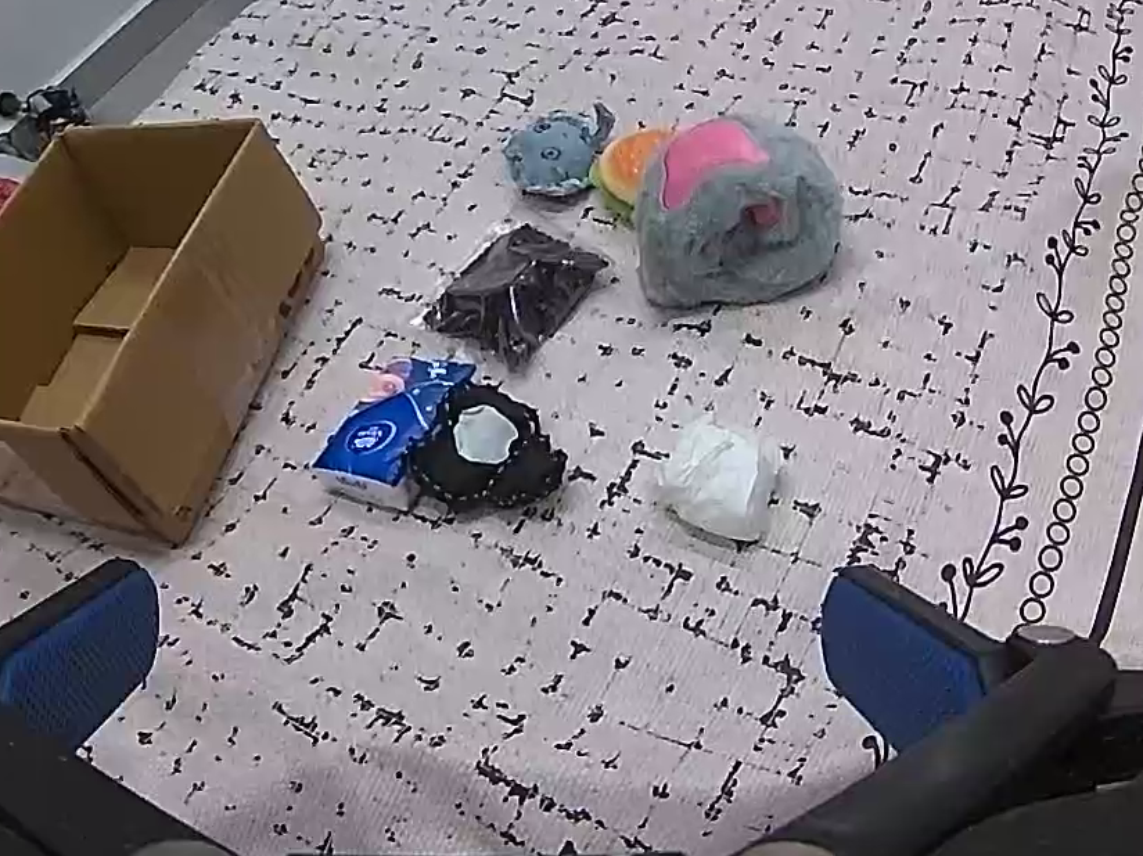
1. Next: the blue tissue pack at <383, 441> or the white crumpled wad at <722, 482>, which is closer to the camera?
the white crumpled wad
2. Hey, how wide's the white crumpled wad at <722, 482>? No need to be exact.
5 centimetres
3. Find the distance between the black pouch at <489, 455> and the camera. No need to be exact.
42 centimetres
